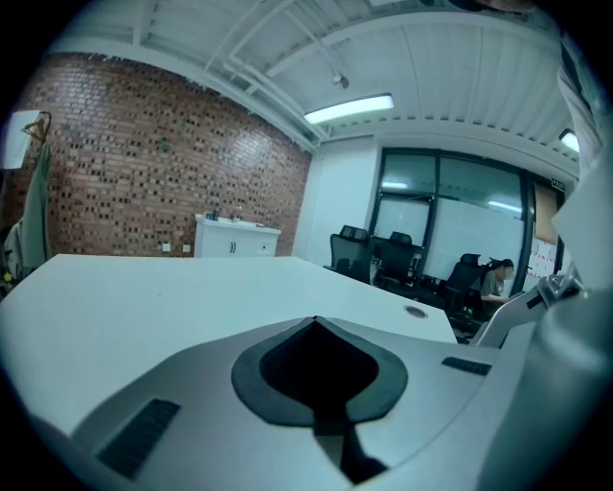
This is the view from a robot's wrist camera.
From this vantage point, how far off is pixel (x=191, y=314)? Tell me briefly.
From the lens, pixel (x=191, y=314) is about 0.16 m away.
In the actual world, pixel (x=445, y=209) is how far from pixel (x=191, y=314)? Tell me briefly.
As the crow flies, pixel (x=445, y=209) to pixel (x=191, y=314) is 2.67 m.
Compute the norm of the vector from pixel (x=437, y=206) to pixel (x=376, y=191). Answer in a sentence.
The direct distance between pixel (x=437, y=206) and pixel (x=376, y=191) works out to 0.98 m.
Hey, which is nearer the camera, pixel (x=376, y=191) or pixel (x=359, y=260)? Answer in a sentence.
When pixel (x=376, y=191) and pixel (x=359, y=260) are compared by distance to the camera, the closer is pixel (x=359, y=260).
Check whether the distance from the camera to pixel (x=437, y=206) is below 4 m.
yes
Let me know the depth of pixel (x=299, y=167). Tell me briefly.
Pixel (x=299, y=167) appears at a camera distance of 2.56 m.
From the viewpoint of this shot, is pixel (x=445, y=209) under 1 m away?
no
